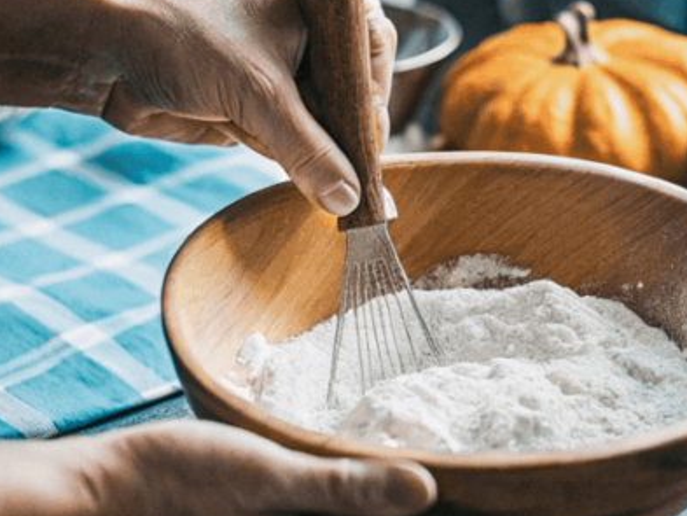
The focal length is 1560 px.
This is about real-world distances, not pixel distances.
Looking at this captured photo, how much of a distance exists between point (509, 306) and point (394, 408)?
0.53 ft

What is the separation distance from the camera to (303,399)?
2.36 ft

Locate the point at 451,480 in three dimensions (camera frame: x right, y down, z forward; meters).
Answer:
(0.04, 0.08, 0.57)

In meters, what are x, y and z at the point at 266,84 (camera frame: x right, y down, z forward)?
(-0.04, -0.08, 0.74)

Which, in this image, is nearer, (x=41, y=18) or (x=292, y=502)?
(x=292, y=502)

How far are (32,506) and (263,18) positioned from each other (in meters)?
0.29

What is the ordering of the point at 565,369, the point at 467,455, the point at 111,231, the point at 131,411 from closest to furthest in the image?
the point at 467,455, the point at 565,369, the point at 131,411, the point at 111,231

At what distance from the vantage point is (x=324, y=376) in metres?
0.75

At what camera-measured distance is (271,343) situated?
769 mm

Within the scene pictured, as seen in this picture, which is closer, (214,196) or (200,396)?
(200,396)

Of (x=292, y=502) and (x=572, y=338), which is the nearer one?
(x=292, y=502)

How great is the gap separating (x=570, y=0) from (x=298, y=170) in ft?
1.84

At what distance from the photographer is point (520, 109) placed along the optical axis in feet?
3.40

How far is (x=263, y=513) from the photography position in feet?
1.91

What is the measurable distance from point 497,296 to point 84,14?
25 centimetres

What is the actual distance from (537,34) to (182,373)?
55 cm

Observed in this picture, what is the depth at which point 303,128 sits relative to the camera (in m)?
0.74

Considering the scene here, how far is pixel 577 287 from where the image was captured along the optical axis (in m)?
0.80

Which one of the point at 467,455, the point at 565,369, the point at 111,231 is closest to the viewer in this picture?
the point at 467,455

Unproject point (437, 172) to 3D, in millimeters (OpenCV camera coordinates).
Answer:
(49, -44, 804)

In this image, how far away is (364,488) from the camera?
1.87 feet

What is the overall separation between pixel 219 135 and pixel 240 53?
8cm

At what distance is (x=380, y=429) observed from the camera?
2.10 feet
